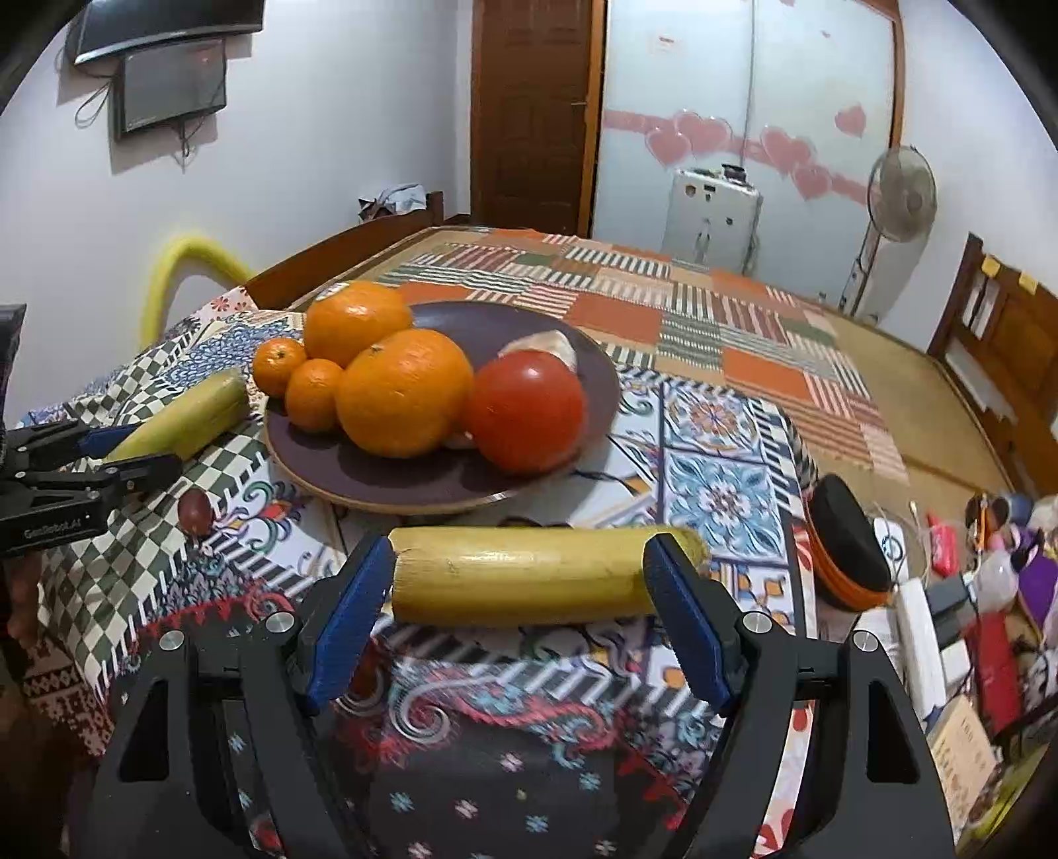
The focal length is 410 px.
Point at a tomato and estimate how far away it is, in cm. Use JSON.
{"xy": [526, 410], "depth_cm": 14.6}
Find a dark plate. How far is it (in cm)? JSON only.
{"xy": [397, 483], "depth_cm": 17.2}
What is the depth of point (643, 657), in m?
0.130
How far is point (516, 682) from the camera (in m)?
0.123
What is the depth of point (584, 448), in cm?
17.0
